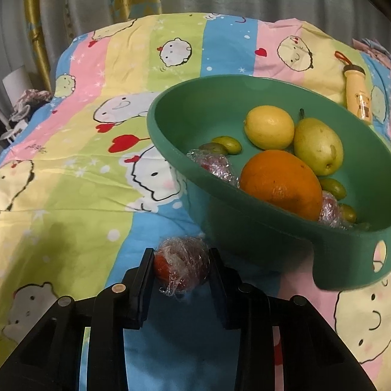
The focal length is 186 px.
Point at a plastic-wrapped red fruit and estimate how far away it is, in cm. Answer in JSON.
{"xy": [182, 269], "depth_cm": 9.4}
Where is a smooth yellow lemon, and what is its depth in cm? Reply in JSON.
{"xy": [268, 127], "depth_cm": 16.3}
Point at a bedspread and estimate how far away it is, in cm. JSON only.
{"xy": [62, 186], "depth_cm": 18.8}
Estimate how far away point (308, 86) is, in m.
0.284
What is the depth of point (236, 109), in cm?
18.6
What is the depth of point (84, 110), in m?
0.334
